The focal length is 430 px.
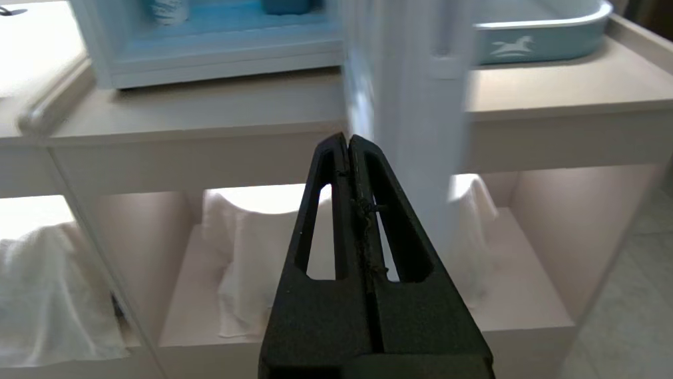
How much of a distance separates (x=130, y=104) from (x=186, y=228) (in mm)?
495

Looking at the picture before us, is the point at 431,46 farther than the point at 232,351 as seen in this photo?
No

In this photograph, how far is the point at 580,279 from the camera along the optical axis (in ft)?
2.740

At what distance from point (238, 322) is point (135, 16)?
0.588m

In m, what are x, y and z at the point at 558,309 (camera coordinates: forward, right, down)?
(0.896, 0.442, 0.239)

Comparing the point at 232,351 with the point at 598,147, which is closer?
the point at 598,147

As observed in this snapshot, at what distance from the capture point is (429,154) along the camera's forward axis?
240mm

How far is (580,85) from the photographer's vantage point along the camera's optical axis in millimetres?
572

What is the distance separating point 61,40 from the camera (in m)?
0.786

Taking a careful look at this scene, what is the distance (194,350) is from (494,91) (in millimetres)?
721

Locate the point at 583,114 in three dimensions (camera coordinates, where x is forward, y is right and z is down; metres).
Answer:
(0.544, 0.303, -0.093)

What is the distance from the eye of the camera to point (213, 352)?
85.8cm

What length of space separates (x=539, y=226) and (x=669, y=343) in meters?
0.664

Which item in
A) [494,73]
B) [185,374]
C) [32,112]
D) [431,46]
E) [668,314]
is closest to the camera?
[431,46]

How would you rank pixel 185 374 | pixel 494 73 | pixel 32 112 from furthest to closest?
1. pixel 185 374
2. pixel 494 73
3. pixel 32 112

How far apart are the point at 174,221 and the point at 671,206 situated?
1709 mm

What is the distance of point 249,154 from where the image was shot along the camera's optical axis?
1.807 ft

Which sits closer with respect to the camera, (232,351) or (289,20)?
(289,20)

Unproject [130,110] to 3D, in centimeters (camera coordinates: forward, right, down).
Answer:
(55.6, -27.5, -10.6)

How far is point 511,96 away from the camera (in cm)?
55.4

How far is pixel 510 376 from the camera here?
0.984 meters

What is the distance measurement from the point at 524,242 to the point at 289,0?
29.46 inches

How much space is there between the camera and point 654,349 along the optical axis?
1.255 metres
